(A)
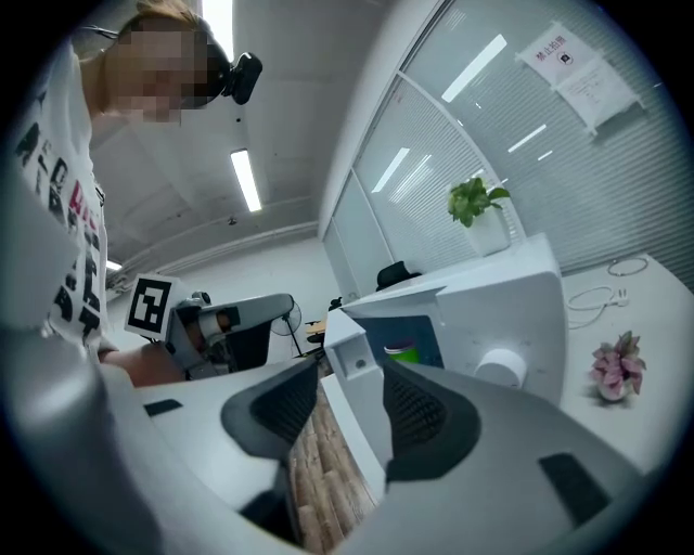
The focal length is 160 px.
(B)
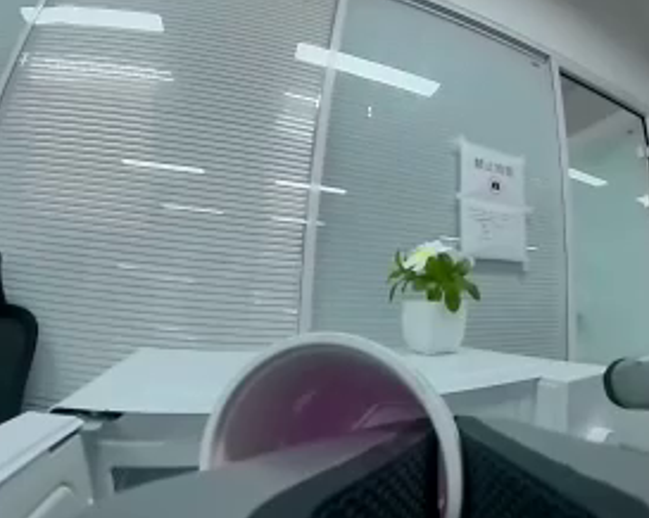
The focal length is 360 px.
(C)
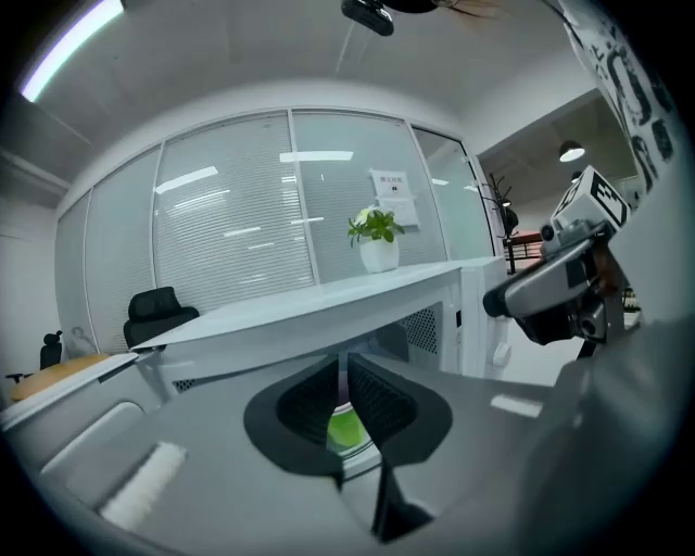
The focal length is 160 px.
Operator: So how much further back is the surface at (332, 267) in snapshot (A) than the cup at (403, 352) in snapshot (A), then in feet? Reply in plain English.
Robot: Along the optical axis, the surface at (332, 267) in snapshot (A) is offset behind the cup at (403, 352) in snapshot (A) by 10.9 feet.
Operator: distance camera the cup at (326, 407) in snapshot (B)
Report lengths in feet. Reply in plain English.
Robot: In camera coordinates, the cup at (326, 407) in snapshot (B) has a depth of 0.4 feet.
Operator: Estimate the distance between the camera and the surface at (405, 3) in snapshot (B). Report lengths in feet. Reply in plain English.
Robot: From the lens, the surface at (405, 3) in snapshot (B) is about 4.3 feet away.
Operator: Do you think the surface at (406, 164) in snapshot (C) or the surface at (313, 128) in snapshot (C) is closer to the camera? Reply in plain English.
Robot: Between the surface at (406, 164) in snapshot (C) and the surface at (313, 128) in snapshot (C), the one that comes first in depth is the surface at (313, 128) in snapshot (C).
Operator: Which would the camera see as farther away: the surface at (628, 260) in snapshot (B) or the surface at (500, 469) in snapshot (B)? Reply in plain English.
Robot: Comparing how far the surface at (628, 260) in snapshot (B) and the surface at (500, 469) in snapshot (B) are from the camera, the farther is the surface at (628, 260) in snapshot (B).
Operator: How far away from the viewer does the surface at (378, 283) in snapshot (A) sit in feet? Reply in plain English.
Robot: From the lens, the surface at (378, 283) in snapshot (A) is about 5.1 feet away.
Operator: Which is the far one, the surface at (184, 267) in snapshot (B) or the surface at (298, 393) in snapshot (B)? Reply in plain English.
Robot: Of the surface at (184, 267) in snapshot (B) and the surface at (298, 393) in snapshot (B), the one with the larger depth is the surface at (184, 267) in snapshot (B).
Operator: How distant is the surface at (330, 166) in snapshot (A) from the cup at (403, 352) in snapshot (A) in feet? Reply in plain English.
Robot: The direct distance between the cup at (403, 352) in snapshot (A) and the surface at (330, 166) in snapshot (A) works out to 8.6 feet.
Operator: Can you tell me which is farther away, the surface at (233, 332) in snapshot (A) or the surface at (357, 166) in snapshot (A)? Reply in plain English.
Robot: Seen from the camera, of the surface at (233, 332) in snapshot (A) and the surface at (357, 166) in snapshot (A) the further one is the surface at (357, 166) in snapshot (A).
